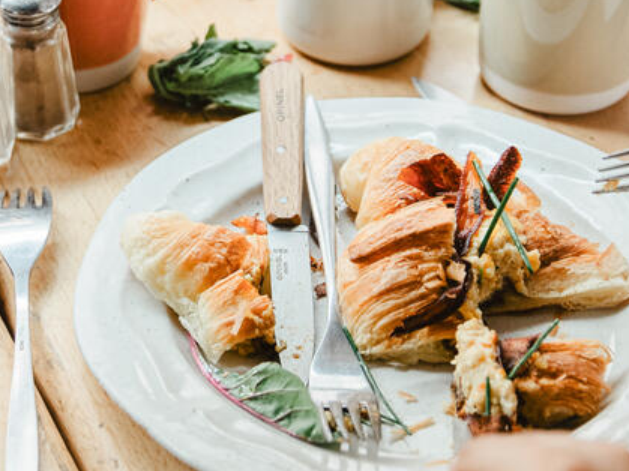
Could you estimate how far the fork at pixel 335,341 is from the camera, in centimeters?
80.0 cm

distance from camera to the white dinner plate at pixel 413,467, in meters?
0.765 m

